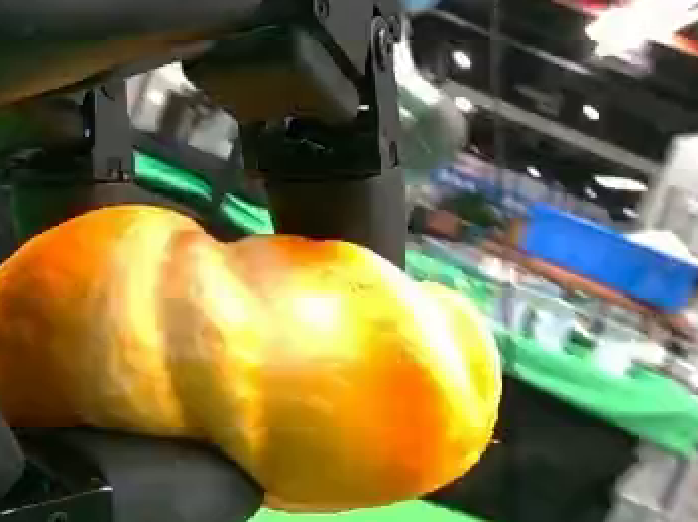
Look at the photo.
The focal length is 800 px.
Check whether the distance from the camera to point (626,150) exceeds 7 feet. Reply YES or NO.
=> YES
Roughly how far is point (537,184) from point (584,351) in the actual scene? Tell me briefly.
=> Estimated: 15.1 feet.
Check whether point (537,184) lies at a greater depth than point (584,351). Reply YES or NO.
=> YES
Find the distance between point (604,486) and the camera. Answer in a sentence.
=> Its depth is about 3.2 feet.
